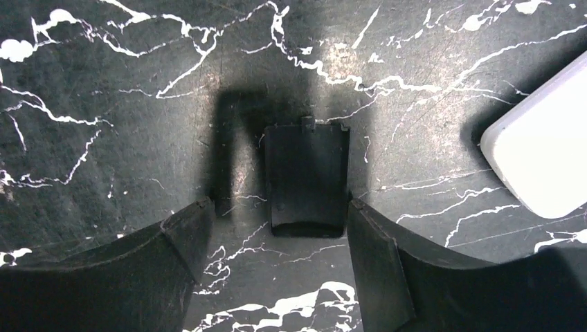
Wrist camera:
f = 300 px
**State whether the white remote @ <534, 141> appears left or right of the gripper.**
right

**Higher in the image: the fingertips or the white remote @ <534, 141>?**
the white remote @ <534, 141>

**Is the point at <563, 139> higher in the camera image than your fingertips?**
yes

